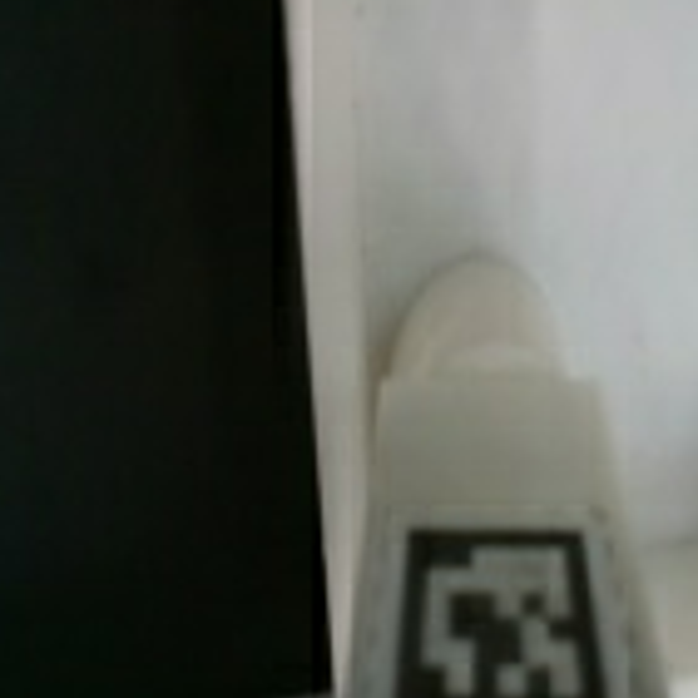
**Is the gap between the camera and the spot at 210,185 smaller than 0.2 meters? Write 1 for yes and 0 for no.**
1

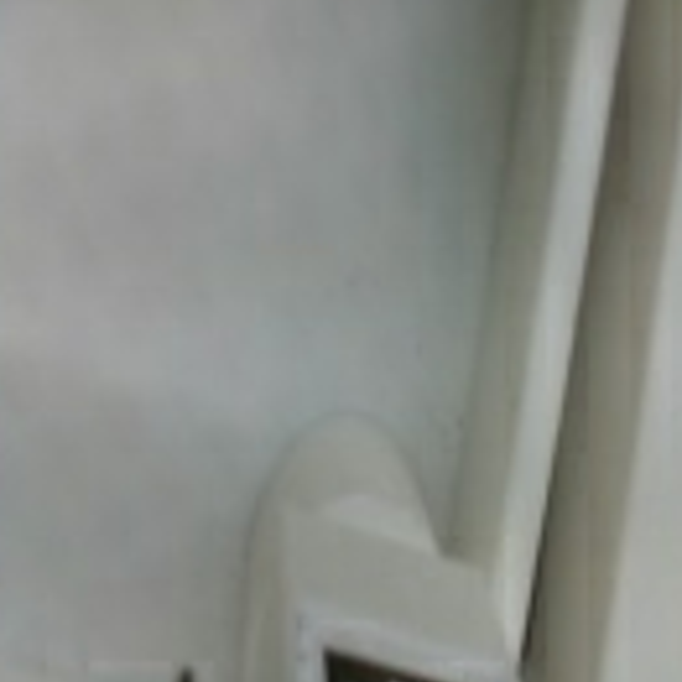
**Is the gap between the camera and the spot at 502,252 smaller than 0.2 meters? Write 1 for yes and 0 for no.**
1

